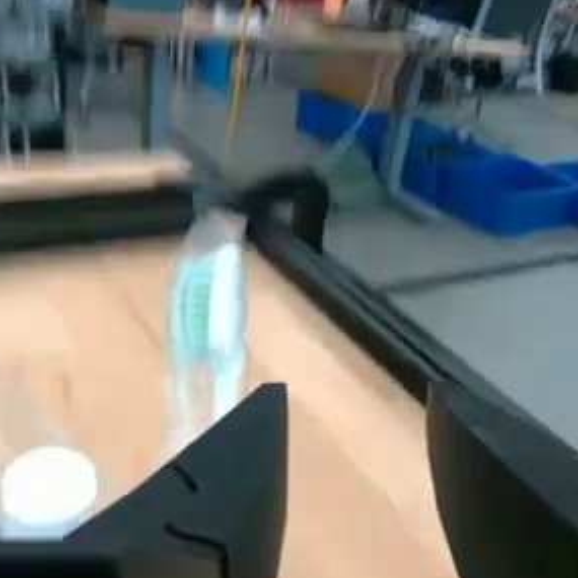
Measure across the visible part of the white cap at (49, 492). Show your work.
Actual size ~ 3.8 cm
Edges: (3, 492), (96, 492)
Apparent size = 96 - 3 = 93 px
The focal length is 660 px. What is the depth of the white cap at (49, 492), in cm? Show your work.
Distance = focal length * actual size / apparent size = 660 * 3.8 / 93 = 27.0 cm
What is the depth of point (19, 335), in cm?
37.0
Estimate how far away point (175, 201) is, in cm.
52.6
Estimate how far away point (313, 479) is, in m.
0.30
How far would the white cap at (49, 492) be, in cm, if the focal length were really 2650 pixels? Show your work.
Distance = focal length * actual size / apparent size = 2650 * 3.8 / 93 = 108.3 cm
